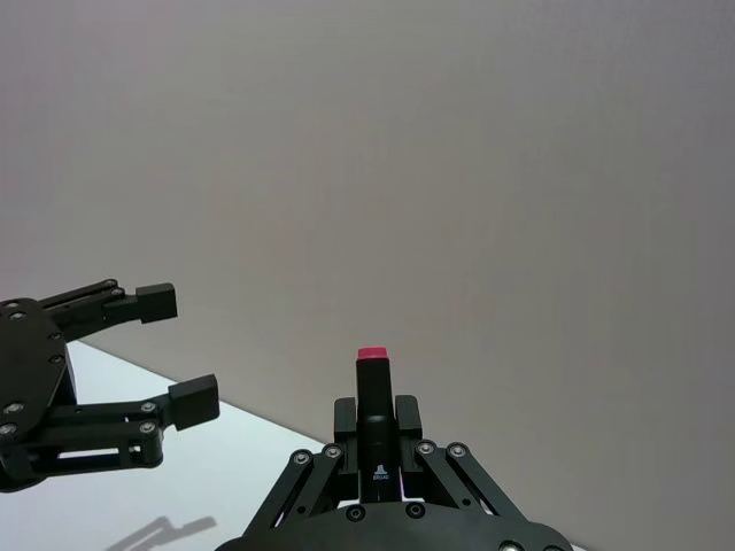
Does the camera see the red-capped pen at x=372, y=386 from a shorter distance than pixel x=610, y=233?
Yes
What's the straight distance from pixel x=610, y=233 over to pixel x=597, y=447? I need it in inches.
5.8 inches
Let me know the depth of pixel x=510, y=418. I need it in inches.
13.1 inches
Range to pixel x=597, y=447? I need it in inches.
12.1 inches
Next, the distance between pixel x=209, y=534 and the red-capped pen at x=372, y=386. I need it in inches.
9.8 inches
Please report the distance between the lens and pixel x=209, y=534. I need it in inches.
12.6 inches
What distance is pixel x=353, y=295 from the camera at? I need it in inches.
14.8 inches
Has pixel x=504, y=98 got more than 16 inches of space between it and the camera?
No
